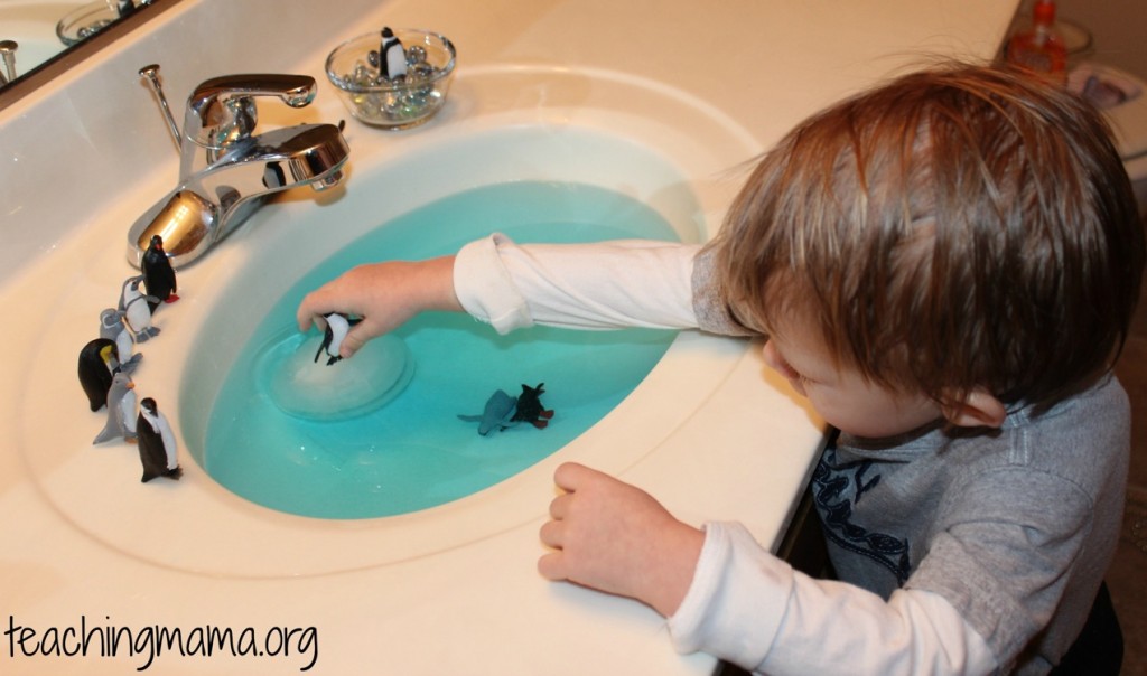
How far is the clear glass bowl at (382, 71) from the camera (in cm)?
88.1
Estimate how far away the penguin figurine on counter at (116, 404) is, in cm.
62.2
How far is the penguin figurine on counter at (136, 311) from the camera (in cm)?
69.9
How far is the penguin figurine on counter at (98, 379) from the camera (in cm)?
64.4
